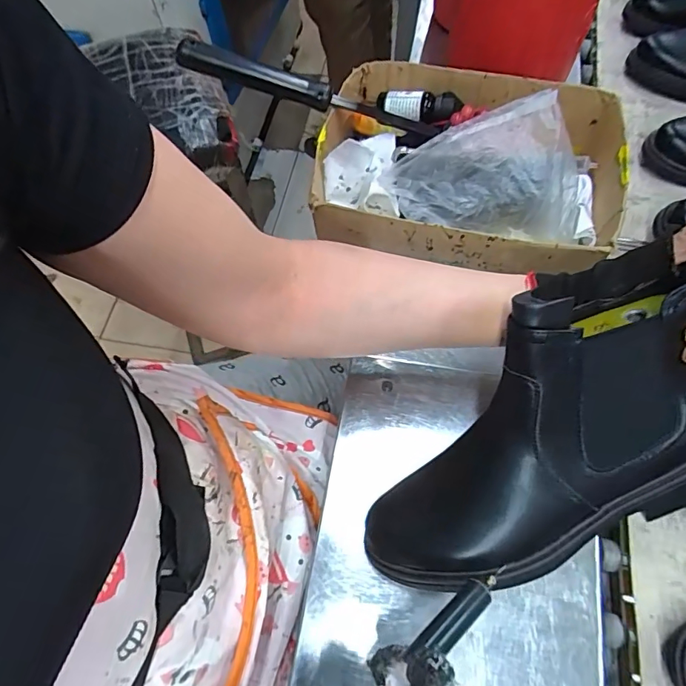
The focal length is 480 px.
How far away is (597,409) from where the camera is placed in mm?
309

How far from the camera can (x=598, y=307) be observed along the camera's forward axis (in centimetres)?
32.1

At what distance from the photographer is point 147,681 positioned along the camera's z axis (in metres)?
0.26

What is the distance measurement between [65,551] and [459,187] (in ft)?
1.28

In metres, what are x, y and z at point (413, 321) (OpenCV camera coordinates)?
(0.049, -0.015, 0.333)

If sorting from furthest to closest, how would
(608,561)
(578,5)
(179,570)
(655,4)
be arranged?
(655,4)
(578,5)
(608,561)
(179,570)

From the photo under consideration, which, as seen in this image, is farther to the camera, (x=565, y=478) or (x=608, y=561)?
(x=608, y=561)

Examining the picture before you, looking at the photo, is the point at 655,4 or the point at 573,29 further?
the point at 655,4

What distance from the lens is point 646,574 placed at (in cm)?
40.7

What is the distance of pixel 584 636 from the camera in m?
0.36

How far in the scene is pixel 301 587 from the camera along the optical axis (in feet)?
1.28

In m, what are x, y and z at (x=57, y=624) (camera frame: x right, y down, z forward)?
(-0.093, 0.092, 0.156)

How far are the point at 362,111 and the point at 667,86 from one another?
0.43 meters

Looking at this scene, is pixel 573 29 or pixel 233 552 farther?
pixel 573 29

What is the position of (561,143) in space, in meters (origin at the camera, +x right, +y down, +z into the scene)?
(0.186, -0.170, 0.405)

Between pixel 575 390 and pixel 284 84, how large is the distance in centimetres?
38.2

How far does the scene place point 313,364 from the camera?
0.52 m

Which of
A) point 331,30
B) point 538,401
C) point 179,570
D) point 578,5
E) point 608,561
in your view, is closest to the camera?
point 179,570

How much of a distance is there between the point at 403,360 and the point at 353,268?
0.565ft

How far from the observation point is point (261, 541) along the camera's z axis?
1.116 ft

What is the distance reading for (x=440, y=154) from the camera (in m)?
0.42

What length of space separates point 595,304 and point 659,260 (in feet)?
0.15

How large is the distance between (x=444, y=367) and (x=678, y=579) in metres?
0.26
